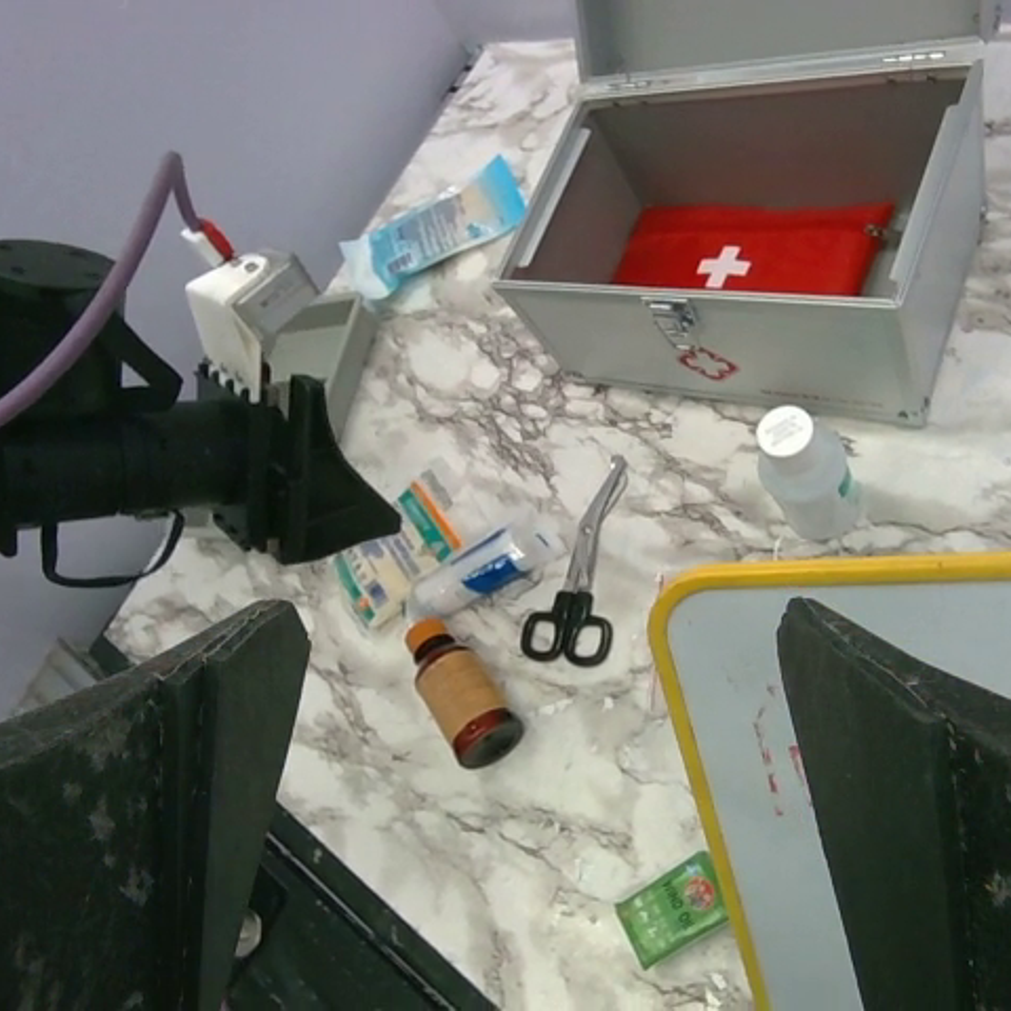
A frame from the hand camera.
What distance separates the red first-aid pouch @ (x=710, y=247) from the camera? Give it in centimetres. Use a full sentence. Looking through the camera, the red first-aid pouch @ (x=710, y=247) is about 57.4cm away.
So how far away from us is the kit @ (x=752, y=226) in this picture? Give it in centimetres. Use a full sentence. The distance between the lens and the kit @ (x=752, y=226) is 56.9cm.
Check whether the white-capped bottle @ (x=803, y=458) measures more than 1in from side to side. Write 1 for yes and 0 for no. 1
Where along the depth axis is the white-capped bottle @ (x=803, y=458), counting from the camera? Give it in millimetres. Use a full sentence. Along the camera's viewing axis, the white-capped bottle @ (x=803, y=458) is 408mm out.
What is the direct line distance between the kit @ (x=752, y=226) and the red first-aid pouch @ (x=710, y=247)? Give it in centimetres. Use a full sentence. Between the kit @ (x=752, y=226) and the red first-aid pouch @ (x=710, y=247), the distance is 3.2cm.
